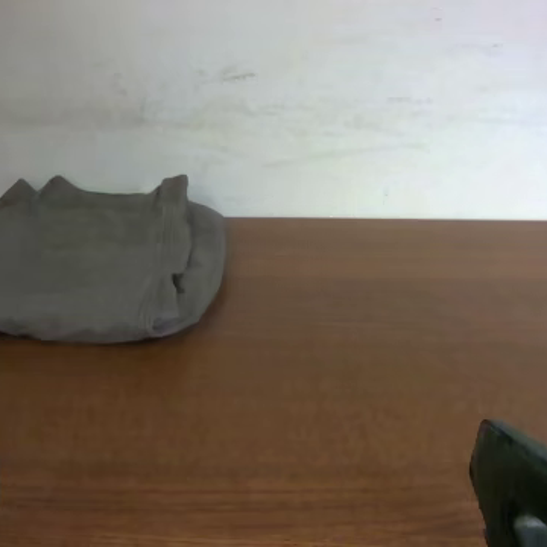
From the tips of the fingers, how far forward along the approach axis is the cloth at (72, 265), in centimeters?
35.5
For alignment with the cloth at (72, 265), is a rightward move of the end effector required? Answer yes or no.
no
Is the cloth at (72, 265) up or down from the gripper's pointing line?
down
